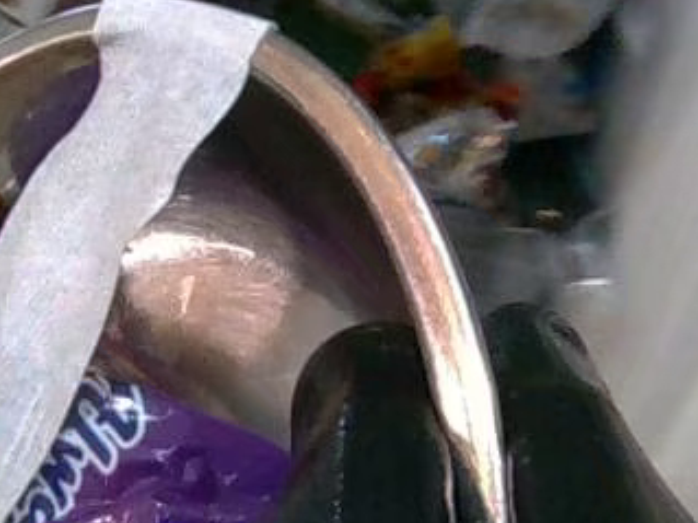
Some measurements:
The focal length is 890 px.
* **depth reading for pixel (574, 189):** 52 cm
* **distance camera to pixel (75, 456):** 11 cm
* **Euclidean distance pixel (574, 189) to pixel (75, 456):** 44 cm
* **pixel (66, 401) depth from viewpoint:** 11 cm
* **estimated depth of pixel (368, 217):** 10 cm
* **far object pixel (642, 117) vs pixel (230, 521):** pixel (642, 117)
